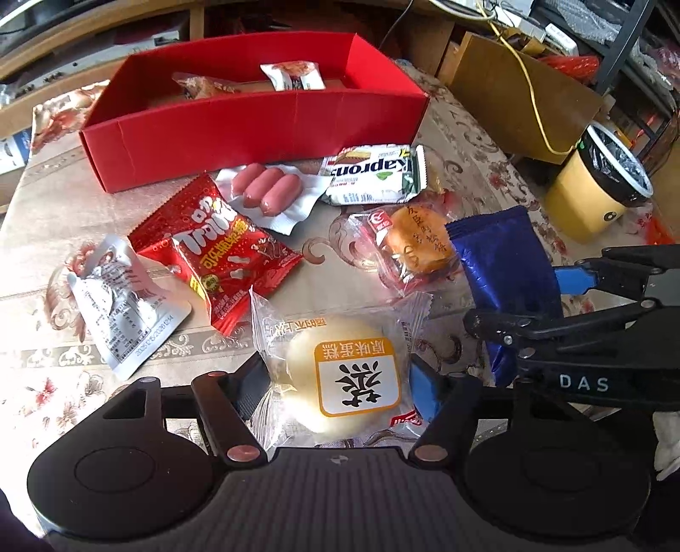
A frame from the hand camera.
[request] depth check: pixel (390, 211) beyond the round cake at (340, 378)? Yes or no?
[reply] Yes.
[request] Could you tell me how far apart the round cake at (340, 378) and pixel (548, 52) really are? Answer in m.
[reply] Roughly 0.659 meters.
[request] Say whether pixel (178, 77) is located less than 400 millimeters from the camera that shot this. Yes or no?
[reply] Yes.
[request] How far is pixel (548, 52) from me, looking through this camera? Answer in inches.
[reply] Somewhere near 14.5 inches.
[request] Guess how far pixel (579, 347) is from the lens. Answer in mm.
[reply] Its depth is about 95 millimeters.
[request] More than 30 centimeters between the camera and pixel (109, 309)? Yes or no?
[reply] No.
